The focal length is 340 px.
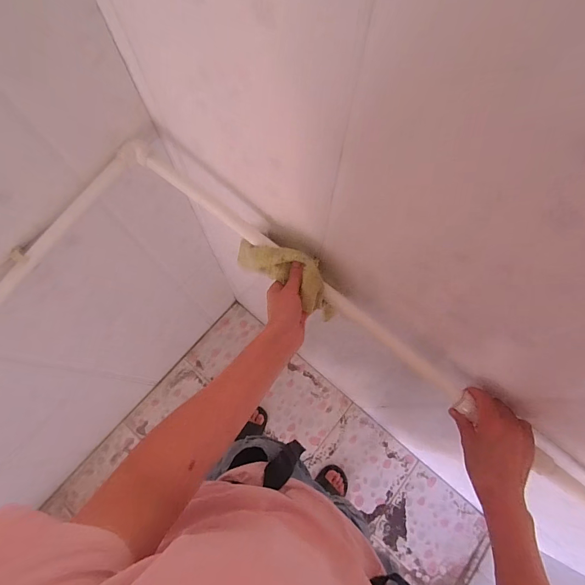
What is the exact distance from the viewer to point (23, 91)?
0.393 m

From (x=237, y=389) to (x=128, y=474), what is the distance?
0.409 feet

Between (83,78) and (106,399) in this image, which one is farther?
(106,399)

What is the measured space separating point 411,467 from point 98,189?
1.235m

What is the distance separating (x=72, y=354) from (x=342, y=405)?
87.1cm

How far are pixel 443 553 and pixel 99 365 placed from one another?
3.910 feet

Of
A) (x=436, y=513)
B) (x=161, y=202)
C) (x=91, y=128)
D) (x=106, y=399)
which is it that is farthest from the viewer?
(x=436, y=513)

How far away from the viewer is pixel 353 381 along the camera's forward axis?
126.3 centimetres

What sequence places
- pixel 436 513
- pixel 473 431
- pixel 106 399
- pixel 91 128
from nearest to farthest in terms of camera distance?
1. pixel 473 431
2. pixel 91 128
3. pixel 106 399
4. pixel 436 513

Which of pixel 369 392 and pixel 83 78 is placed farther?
pixel 369 392

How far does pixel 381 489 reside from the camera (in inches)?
46.33

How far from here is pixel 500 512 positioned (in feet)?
1.148

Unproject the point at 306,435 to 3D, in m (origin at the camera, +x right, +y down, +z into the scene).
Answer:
(0.050, 0.510, 1.226)

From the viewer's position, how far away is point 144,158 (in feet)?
1.669

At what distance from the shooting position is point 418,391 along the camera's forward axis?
4.037ft

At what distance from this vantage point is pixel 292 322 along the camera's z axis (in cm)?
42.0

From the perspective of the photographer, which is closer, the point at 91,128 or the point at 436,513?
the point at 91,128

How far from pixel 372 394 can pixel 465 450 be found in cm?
87.5

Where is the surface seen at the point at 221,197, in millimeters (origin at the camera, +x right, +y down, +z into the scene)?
(-113, -152, 547)

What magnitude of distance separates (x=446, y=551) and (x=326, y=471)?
439 millimetres

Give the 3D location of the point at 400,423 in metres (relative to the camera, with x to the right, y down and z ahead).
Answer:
(0.384, 0.466, 1.225)

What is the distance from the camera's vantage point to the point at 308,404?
1254 millimetres

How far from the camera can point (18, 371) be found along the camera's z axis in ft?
2.175
